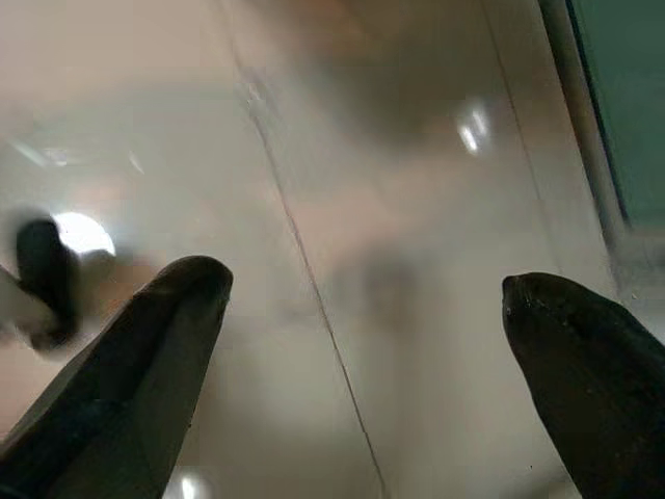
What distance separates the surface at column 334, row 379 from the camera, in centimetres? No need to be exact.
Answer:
65 centimetres, roughly.
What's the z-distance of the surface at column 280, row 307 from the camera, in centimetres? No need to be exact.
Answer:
About 62 centimetres from the camera.
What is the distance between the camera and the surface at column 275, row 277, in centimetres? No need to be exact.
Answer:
It's about 62 centimetres away.
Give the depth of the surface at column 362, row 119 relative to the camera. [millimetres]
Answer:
717 millimetres from the camera.
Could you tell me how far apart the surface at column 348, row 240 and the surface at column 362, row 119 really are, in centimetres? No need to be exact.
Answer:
Close to 22 centimetres.
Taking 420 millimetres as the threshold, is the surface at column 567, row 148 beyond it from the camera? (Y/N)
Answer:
Y
